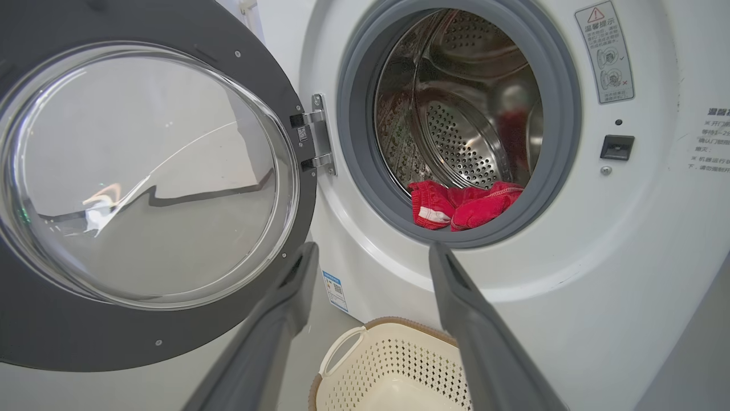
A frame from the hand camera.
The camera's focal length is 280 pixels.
Is the distance from the camera to the steel drum near (462, 143) greater than the distance to the spot at (166, 16)? Answer yes or no.
Answer:
Yes.
What's the distance between the spot at (269, 73) and the steel drum near (462, 143)?
Answer:
About 51.1 cm.
Judging from the image, how far is the spot at (458, 182) from the spot at (166, 16)?
Answer:
About 70.4 cm.
distance camera the spot at (163, 68)
Answer:
About 32.1 cm.
the depth at the spot at (458, 182)?
Answer:
About 79.2 cm.
Give me the range from the camera to the spot at (485, 178).
Answer:
About 71.3 cm.
Would the spot at (462, 76) be more than 48 cm from the camera in this shot? Answer yes or no.
Answer:
Yes.
Distance between the spot at (485, 178) and the spot at (272, 204) please
Answer:
About 53.4 cm.
